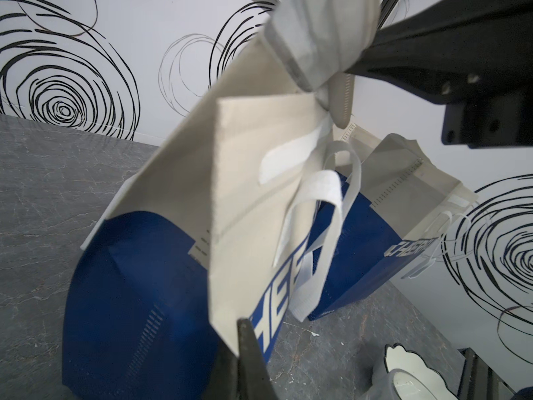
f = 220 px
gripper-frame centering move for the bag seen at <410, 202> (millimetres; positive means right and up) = (225, -42)
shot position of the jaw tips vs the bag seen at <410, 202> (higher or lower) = lower
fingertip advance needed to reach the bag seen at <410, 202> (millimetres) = 195
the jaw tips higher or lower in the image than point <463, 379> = higher
